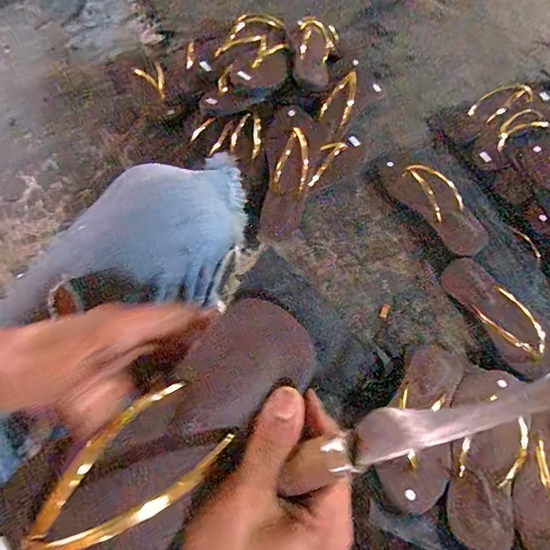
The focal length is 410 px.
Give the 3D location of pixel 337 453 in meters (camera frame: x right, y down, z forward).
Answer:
(0.034, 0.098, 0.224)

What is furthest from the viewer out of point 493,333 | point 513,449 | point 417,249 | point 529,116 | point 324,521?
point 529,116

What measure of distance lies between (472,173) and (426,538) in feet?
2.119

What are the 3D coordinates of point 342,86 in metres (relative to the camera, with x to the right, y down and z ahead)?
(0.137, -0.382, 0.828)

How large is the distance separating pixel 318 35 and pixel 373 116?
0.214 m

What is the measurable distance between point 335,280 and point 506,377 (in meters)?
0.304

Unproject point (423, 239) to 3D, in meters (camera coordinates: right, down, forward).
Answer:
(0.277, -0.067, 0.765)

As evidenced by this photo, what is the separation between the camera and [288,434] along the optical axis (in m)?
0.239

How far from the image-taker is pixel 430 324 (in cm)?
68.9

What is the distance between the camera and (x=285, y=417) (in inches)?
9.50

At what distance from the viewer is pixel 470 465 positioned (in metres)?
0.527

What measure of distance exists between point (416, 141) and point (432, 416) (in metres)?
0.548

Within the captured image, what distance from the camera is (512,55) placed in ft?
2.866

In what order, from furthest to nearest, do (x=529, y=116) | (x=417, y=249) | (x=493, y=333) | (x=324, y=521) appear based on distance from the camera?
(x=529, y=116) → (x=417, y=249) → (x=493, y=333) → (x=324, y=521)

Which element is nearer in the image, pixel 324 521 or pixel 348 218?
pixel 324 521

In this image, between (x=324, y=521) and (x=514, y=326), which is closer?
(x=324, y=521)

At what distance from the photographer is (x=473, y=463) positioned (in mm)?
528

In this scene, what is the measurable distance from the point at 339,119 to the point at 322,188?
153mm

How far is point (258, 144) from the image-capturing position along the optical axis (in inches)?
31.58

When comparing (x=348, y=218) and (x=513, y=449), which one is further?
(x=348, y=218)

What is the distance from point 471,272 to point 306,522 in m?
0.623

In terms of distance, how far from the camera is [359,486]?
0.532 metres

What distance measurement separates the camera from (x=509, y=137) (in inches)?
32.45
